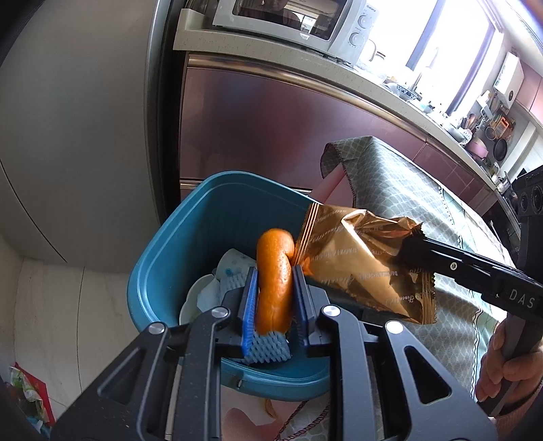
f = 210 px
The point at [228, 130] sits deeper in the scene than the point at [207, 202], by 21 cm.
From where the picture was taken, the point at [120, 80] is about 20 cm away.
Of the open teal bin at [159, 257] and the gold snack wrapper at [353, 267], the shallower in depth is the gold snack wrapper.
